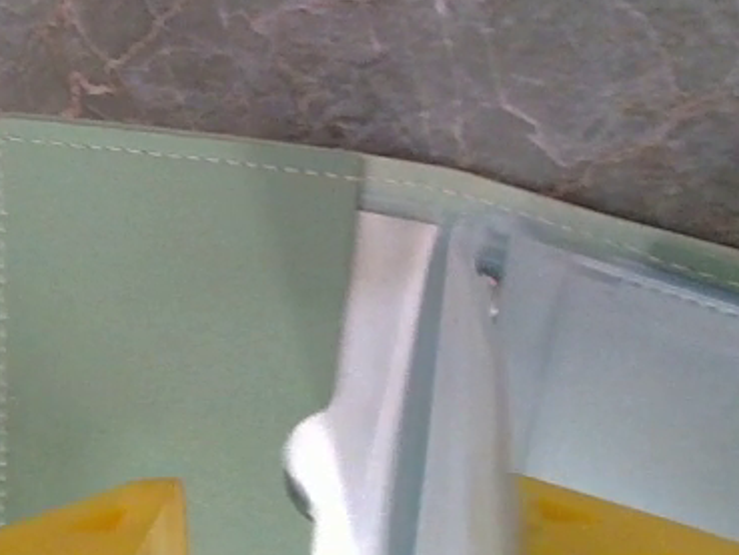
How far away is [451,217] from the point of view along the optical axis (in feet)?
0.381

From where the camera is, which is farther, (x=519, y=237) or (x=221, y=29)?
(x=221, y=29)

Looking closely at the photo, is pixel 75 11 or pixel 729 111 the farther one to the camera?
pixel 75 11

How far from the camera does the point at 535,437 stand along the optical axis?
0.113 m

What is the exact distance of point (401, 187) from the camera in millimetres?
120

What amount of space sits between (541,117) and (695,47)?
2.1cm

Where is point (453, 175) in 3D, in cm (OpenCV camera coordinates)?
(1.2, -1.5, 11.5)

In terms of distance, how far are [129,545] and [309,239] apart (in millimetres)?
69

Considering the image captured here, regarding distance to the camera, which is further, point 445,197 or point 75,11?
point 75,11

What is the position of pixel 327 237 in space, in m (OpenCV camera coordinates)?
(-0.007, -0.007, 0.132)

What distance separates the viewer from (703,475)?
0.102 meters

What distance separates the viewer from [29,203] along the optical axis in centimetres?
17.9

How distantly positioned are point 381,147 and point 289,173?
0.065 ft

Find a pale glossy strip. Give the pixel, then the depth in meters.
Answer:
(365,381), 0.134 meters

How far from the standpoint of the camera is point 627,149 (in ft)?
0.330

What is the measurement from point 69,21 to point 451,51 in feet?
0.292

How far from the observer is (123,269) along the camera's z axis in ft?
0.544

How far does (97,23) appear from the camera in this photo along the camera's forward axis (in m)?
0.150
